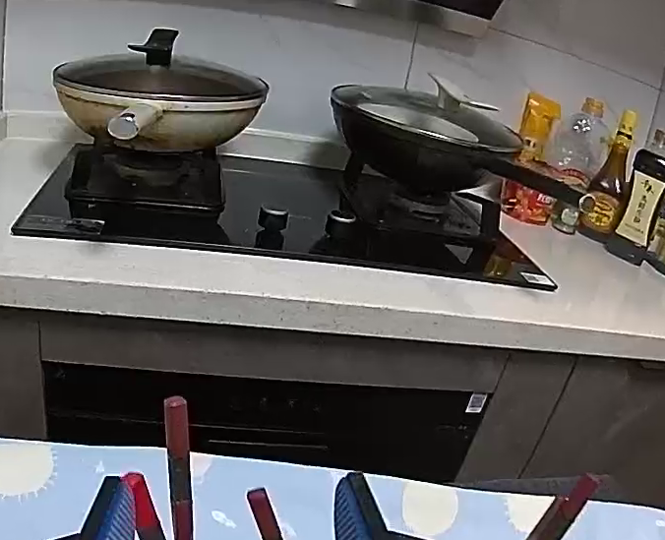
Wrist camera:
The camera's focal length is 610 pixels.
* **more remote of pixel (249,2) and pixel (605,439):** pixel (249,2)
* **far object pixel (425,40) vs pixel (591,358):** pixel (425,40)
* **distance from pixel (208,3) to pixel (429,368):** 76.6cm
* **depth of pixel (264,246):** 76.7cm
